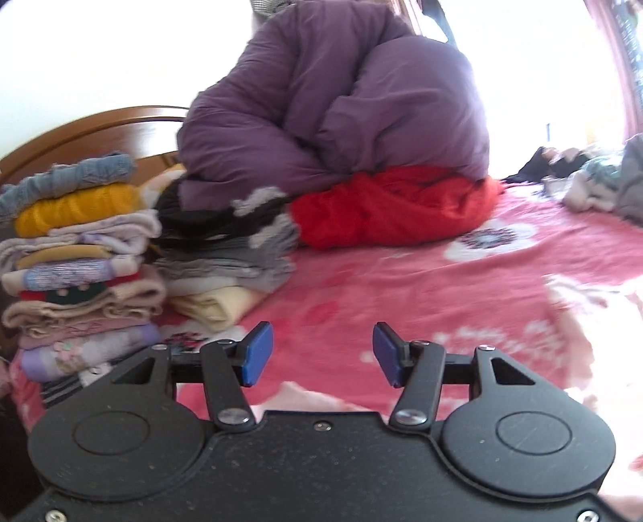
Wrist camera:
If you measured from the camera, would the spot at pixel 272,265 or the spot at pixel 164,379 be closer?
The spot at pixel 164,379
If you measured from the camera, would the spot at pixel 519,44 or the spot at pixel 113,242 be closer?
The spot at pixel 113,242
If you measured from the camera, would the spot at pixel 512,262 or the spot at pixel 415,124 be closer?
The spot at pixel 512,262
How far do you reckon the spot at pixel 272,265 is from the spot at pixel 512,262?
36.7 centimeters
Estimate, in the real 3D scene, the distance from the spot at pixel 415,124 to the spot at pixel 113,242.
54.7 centimeters
What's the distance to the spot at pixel 187,402 from the camera position?
26.1 centimeters
how far between the spot at pixel 164,379 and the spot at pixel 519,44
392.4 centimeters
